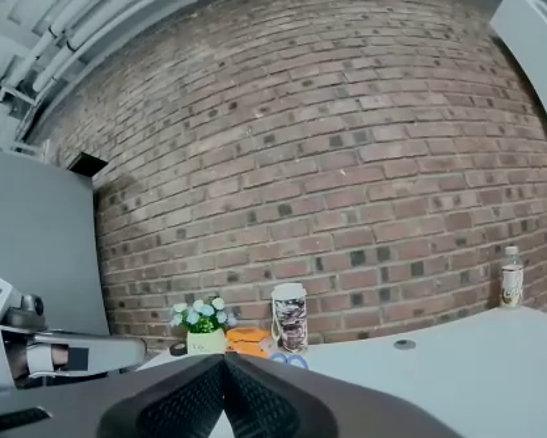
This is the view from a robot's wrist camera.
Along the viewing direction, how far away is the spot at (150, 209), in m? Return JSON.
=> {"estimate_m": 0.661}
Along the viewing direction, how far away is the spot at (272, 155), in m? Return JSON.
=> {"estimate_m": 0.625}
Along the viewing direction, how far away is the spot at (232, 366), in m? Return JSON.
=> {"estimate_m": 0.081}
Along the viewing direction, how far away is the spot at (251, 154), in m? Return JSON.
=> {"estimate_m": 0.636}
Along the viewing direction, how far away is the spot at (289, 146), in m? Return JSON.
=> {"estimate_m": 0.623}
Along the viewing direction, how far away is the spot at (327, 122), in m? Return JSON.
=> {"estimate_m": 0.619}
